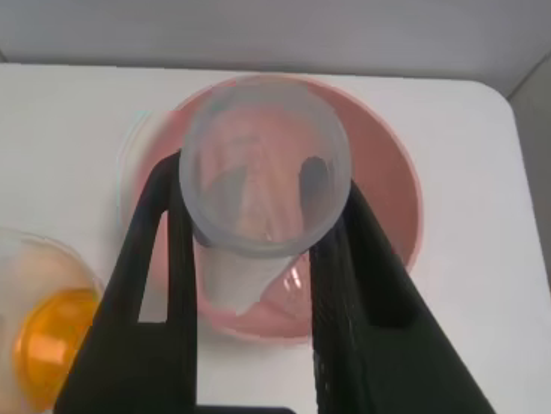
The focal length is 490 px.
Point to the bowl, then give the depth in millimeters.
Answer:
(391, 211), 275 millimeters

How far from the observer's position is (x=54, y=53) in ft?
1.123

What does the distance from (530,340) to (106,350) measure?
0.306m

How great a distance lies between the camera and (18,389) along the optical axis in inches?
10.60

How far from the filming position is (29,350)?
0.885 ft

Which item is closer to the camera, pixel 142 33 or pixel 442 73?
pixel 142 33

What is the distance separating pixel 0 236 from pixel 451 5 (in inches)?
12.83

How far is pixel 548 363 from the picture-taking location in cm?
31.2

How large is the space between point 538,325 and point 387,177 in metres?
0.138

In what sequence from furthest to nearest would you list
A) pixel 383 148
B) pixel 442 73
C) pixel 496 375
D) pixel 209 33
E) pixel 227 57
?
pixel 442 73, pixel 227 57, pixel 209 33, pixel 496 375, pixel 383 148

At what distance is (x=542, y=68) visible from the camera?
0.380 meters

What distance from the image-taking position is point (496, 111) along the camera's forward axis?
0.374m

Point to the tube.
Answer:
[268,159]

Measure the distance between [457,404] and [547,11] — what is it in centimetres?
32.9

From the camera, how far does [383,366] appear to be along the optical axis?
7.5cm

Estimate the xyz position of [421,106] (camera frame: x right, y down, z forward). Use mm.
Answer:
(105, -74, 370)

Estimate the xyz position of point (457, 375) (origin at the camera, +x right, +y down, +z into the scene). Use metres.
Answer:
(0.026, 0.025, 0.075)

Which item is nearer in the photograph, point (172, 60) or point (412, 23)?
point (412, 23)

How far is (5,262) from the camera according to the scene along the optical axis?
0.294 metres
